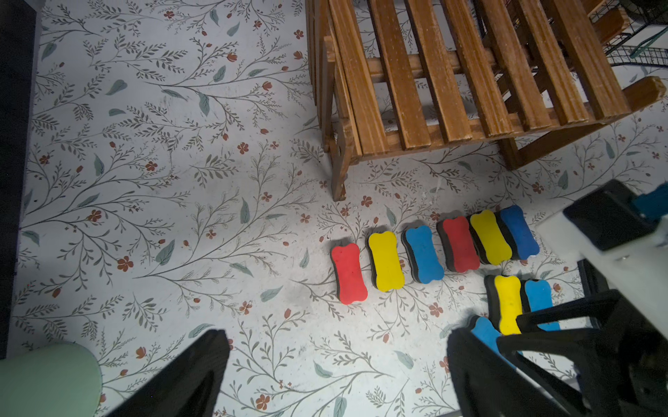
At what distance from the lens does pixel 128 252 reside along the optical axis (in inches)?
11.98

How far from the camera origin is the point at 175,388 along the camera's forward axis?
0.067 m

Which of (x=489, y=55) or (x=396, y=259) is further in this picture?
(x=396, y=259)

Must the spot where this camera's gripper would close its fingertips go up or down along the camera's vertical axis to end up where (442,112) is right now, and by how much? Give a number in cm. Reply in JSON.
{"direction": "up", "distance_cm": 13.0}

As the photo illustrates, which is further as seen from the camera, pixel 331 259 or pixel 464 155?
pixel 464 155

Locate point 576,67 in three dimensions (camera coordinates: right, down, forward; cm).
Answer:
(24.8, -13.5, 23.8)

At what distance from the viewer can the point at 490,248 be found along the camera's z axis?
0.321 meters

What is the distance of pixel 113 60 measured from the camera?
14.17 inches

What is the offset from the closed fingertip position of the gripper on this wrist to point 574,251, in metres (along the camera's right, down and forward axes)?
(0.154, -0.025, 0.054)

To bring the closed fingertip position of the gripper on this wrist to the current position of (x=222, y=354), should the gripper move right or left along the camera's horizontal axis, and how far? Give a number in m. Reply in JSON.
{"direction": "left", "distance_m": 0.045}

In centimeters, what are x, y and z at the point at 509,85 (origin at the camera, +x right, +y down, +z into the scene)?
(17.0, -11.1, 22.6)

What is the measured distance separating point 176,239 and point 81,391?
0.599 ft

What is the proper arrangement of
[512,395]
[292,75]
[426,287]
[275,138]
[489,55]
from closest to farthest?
[512,395] → [489,55] → [426,287] → [275,138] → [292,75]

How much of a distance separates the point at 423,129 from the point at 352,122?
0.205 ft

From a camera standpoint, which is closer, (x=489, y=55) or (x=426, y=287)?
(x=489, y=55)

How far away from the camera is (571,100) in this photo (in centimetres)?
22.2

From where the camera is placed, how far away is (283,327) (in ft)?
0.983

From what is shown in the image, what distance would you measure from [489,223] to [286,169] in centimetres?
29.8

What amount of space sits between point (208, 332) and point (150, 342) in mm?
284

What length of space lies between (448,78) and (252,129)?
26.7cm

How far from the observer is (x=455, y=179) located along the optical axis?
0.360m

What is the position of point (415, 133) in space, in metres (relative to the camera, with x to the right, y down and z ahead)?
(0.071, -0.060, 0.202)

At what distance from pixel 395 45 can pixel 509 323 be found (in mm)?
337

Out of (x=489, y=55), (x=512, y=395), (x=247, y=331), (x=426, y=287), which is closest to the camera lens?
(x=512, y=395)

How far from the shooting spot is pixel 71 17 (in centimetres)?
36.9

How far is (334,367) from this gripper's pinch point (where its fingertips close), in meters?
0.242

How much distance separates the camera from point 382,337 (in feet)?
1.003
